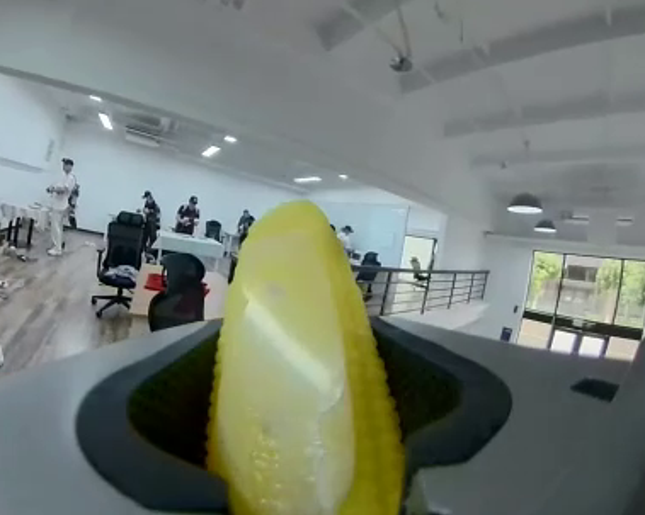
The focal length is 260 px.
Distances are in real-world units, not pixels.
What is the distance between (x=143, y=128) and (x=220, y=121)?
3.64 m

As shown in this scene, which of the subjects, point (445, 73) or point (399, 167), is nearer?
point (445, 73)

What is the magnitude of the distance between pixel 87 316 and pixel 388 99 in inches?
186.75

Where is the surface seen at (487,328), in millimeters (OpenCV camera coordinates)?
(4753, 2214, 7054)

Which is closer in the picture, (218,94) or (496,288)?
(218,94)

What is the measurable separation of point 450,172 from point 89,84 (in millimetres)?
5657

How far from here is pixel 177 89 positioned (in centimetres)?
164.3

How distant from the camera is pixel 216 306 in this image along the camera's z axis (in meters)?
1.73

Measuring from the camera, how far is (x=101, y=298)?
2438mm

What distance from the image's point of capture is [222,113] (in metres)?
1.95

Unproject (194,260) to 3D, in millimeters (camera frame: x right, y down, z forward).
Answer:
(-636, 35, 1211)

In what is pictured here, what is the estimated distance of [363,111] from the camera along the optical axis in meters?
3.07

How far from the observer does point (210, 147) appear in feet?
14.99

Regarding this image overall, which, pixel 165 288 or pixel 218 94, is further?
pixel 218 94

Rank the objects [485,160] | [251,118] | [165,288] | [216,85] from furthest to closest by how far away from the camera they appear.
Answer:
[485,160]
[251,118]
[216,85]
[165,288]

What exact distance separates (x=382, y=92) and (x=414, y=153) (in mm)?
1192

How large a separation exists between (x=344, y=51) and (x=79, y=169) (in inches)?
220.42

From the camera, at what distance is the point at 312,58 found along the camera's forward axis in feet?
7.73

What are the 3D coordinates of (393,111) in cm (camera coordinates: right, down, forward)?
(114.8, -217.2, 345.8)

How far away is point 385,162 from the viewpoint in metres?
3.52

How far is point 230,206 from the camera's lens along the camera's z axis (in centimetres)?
578.6

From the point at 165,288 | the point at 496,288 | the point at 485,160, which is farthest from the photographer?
the point at 496,288

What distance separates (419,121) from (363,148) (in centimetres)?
154.1
